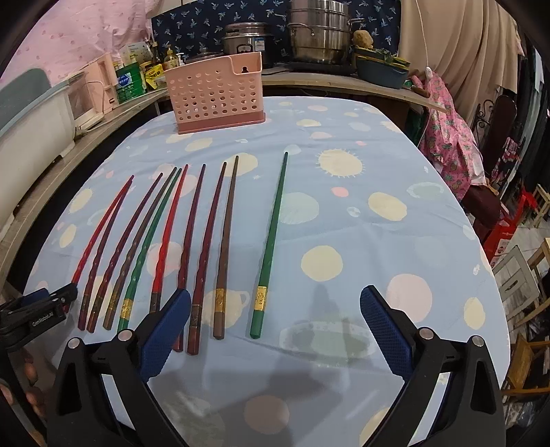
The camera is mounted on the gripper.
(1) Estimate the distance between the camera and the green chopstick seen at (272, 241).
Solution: 19.0 cm
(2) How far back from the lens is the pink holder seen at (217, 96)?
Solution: 32.4 cm
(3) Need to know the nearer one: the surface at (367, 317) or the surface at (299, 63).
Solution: The surface at (367, 317)
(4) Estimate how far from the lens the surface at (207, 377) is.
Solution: 11.8 cm
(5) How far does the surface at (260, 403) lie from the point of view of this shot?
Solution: 10.6 cm
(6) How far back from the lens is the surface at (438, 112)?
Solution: 61.7 cm
